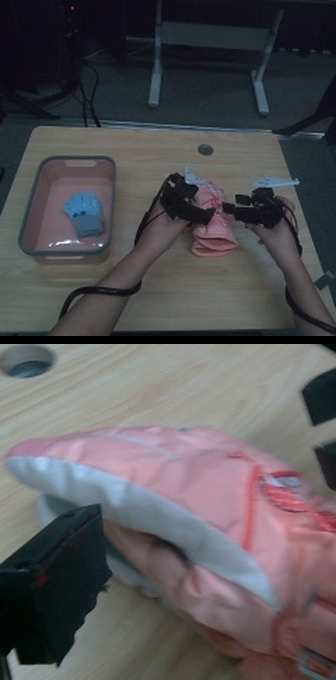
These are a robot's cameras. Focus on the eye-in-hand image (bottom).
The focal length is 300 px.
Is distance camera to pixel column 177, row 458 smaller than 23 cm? Yes
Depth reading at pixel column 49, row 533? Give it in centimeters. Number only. 7.8
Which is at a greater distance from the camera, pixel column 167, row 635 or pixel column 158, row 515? pixel column 167, row 635
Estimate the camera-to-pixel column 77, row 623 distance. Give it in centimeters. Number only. 8.0
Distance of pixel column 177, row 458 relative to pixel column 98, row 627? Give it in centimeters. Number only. 10.8
